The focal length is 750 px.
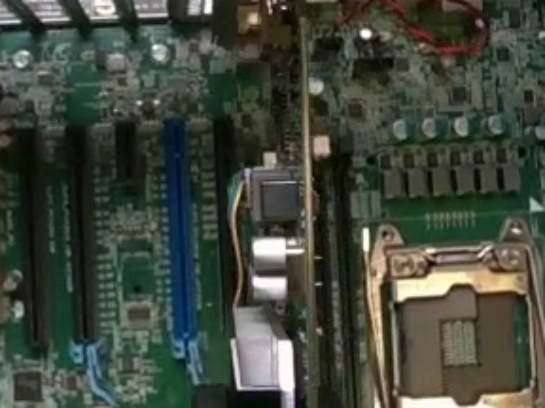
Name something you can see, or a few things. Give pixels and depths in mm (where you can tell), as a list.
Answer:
- processor socket (468,331): 331 mm
- gpu (281,248)

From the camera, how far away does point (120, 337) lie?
0.32m

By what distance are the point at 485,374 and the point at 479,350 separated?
11 mm

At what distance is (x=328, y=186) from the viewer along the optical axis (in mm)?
322

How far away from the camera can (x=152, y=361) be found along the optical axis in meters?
0.32

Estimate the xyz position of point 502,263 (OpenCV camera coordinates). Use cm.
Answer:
(9.7, 2.4, 32.8)

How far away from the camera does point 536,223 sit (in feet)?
1.09

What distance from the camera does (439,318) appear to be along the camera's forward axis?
32.8cm

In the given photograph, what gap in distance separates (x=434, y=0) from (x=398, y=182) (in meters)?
0.08

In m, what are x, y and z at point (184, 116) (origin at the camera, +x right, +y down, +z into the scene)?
(-0.038, -0.038, 0.316)

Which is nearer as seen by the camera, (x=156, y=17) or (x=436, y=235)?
(x=156, y=17)

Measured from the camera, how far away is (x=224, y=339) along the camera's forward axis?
0.32 metres

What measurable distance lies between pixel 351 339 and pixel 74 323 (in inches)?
4.53

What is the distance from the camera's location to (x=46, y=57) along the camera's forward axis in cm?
30.9

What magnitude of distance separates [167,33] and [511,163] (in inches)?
6.29

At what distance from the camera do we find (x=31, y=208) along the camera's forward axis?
30.7cm
